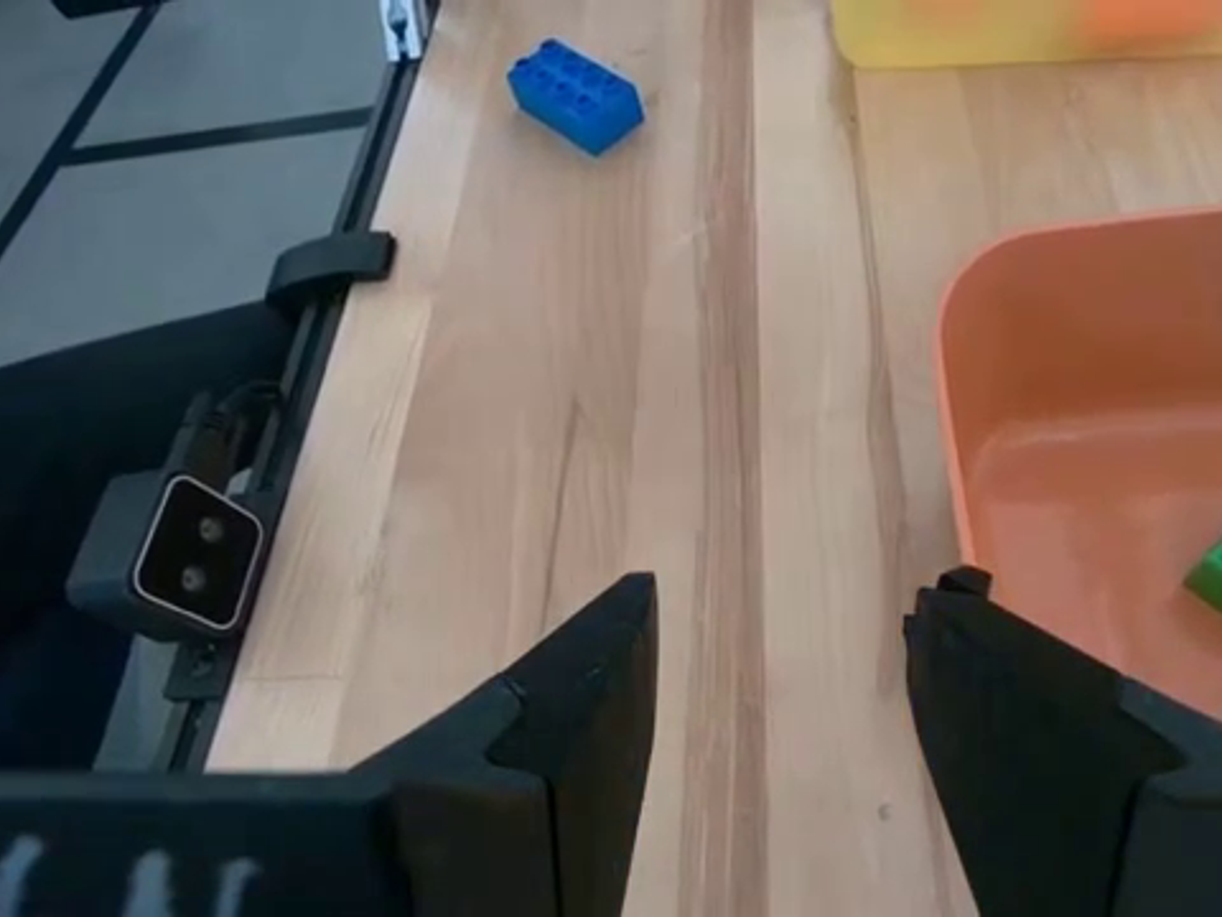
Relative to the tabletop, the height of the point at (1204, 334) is 0.033 meters.
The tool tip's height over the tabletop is 0.143 meters.
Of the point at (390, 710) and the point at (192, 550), the point at (192, 550) is higher.
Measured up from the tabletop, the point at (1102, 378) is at 0.018 meters.
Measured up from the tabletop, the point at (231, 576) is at 0.017 meters.
